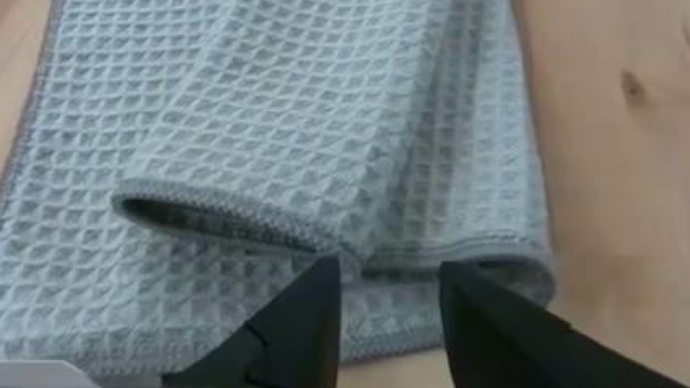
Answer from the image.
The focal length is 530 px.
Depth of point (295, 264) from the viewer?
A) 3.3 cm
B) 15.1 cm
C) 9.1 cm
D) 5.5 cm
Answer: B
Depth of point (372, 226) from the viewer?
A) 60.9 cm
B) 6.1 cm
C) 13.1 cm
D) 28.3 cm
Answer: C
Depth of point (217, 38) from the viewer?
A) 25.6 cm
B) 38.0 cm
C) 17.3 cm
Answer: C
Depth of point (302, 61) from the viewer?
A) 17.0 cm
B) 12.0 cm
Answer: A
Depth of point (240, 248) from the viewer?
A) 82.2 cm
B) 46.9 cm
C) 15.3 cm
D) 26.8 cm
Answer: C
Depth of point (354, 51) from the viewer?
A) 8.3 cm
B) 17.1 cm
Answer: B
